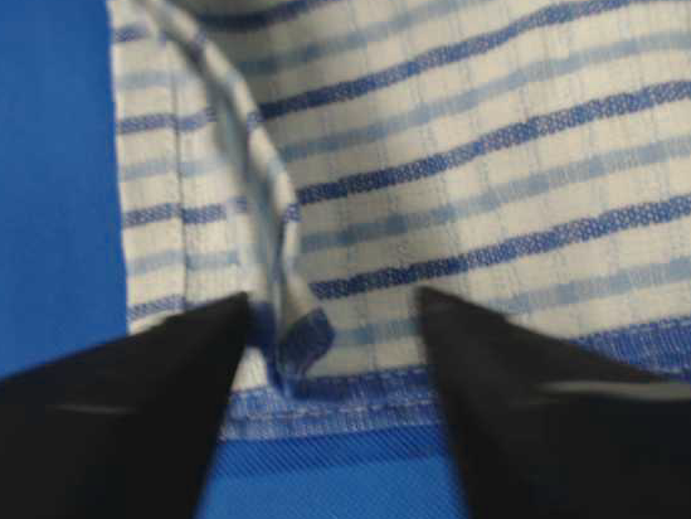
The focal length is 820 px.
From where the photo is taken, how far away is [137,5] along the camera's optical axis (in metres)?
0.234

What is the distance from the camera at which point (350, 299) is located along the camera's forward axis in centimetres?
21.1

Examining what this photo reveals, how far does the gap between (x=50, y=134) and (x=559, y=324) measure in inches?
6.30

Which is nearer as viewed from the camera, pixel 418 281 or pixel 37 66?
pixel 418 281

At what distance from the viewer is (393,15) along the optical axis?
0.221m

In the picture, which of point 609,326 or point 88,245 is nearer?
point 609,326

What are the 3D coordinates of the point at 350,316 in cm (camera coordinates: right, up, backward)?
(0.1, -1.5, -21.0)

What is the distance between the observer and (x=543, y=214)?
0.198 m

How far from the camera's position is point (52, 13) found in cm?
26.0

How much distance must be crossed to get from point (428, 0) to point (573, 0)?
0.037 meters

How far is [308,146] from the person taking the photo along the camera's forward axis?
0.222m

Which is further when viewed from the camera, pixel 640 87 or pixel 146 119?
pixel 146 119

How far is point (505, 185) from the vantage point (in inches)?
8.02

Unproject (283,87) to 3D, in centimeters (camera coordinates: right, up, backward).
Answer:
(-1.7, 4.7, -22.6)

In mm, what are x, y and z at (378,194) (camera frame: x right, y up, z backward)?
(9, 17, -216)

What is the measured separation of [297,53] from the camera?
227 mm

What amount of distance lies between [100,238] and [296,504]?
9.5 centimetres

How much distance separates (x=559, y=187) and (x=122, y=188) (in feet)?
0.389

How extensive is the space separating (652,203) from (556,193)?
22mm

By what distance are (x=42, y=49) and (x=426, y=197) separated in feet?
0.439

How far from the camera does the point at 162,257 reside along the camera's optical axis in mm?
223
